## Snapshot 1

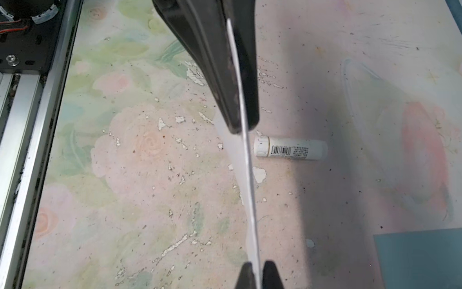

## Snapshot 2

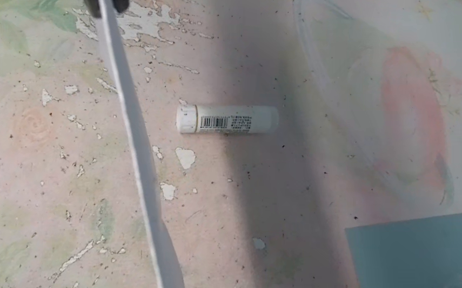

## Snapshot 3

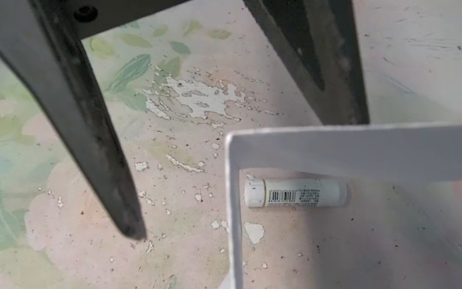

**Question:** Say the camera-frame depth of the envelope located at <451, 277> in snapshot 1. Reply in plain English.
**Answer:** The envelope located at <451, 277> in snapshot 1 has a depth from the camera of 333 mm.

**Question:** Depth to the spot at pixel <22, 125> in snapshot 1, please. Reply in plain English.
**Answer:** Seen from the camera, the spot at pixel <22, 125> in snapshot 1 lies at a depth of 343 mm.

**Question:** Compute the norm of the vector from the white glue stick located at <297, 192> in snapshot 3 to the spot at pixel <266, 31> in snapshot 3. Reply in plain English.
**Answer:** In the real scene, the white glue stick located at <297, 192> in snapshot 3 and the spot at pixel <266, 31> in snapshot 3 are separated by 239 mm, point to point.

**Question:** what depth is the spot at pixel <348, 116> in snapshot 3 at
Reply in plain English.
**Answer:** The range from the camera to the spot at pixel <348, 116> in snapshot 3 is 94 mm.

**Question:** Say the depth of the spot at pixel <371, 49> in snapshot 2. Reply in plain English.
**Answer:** The spot at pixel <371, 49> in snapshot 2 lies at roughly 463 mm from the camera.

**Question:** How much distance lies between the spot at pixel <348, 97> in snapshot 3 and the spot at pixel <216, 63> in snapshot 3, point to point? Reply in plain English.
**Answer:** The actual distance between the spot at pixel <348, 97> in snapshot 3 and the spot at pixel <216, 63> in snapshot 3 is close to 363 mm.

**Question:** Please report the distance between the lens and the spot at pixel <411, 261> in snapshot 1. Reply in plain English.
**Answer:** The camera's distance to the spot at pixel <411, 261> in snapshot 1 comes out to 335 mm.

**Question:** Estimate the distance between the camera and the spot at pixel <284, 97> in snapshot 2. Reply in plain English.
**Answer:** The distance between the lens and the spot at pixel <284, 97> in snapshot 2 is 404 mm.

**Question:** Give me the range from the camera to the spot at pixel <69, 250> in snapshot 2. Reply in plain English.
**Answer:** The z-distance from the camera to the spot at pixel <69, 250> in snapshot 2 is 290 mm.

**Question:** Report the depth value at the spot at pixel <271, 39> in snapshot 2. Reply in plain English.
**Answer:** The spot at pixel <271, 39> in snapshot 2 sits 424 mm from the camera.

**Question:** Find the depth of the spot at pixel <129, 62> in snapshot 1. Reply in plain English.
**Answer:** The depth at the spot at pixel <129, 62> in snapshot 1 is 385 mm.

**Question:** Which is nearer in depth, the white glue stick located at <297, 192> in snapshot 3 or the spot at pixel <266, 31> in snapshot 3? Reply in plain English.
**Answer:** Of the two, the white glue stick located at <297, 192> in snapshot 3 and the spot at pixel <266, 31> in snapshot 3, the one nearest the camera is the spot at pixel <266, 31> in snapshot 3.

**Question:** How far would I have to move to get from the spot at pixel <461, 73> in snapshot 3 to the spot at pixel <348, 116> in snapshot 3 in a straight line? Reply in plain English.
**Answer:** From the spot at pixel <461, 73> in snapshot 3 to the spot at pixel <348, 116> in snapshot 3 it is 493 mm.

